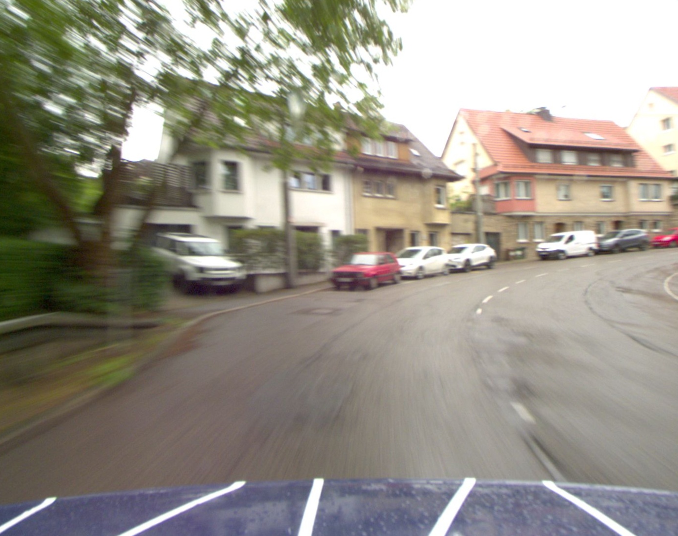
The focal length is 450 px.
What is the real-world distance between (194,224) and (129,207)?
2728mm

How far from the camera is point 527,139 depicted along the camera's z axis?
1379 inches

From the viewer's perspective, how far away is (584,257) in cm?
3104

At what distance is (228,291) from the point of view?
14.9 m

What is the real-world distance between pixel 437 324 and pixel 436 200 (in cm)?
2033

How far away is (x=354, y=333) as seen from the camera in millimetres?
8873

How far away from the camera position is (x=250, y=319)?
11.1 m

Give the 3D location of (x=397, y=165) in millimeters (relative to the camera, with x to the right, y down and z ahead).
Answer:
(3407, -6135, 26703)

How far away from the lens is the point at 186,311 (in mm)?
12721

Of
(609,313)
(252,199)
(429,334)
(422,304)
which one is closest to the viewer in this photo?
(429,334)

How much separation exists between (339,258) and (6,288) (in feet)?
51.8

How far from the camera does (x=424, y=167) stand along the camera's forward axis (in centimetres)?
2785

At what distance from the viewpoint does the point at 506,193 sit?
34.0m

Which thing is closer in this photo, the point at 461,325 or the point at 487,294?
the point at 461,325

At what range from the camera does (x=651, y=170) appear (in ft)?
126

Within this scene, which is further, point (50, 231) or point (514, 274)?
point (514, 274)

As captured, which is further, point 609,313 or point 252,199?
point 252,199

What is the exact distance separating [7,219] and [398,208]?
1942 cm

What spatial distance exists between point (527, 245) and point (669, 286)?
65.8 ft

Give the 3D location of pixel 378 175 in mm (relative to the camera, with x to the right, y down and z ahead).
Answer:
(2270, -5430, 26109)

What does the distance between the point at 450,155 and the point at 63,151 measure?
3124cm

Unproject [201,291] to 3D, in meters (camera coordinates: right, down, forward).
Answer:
(-4.58, 0.76, 14.63)

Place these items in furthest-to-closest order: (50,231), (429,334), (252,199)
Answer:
(252,199), (50,231), (429,334)
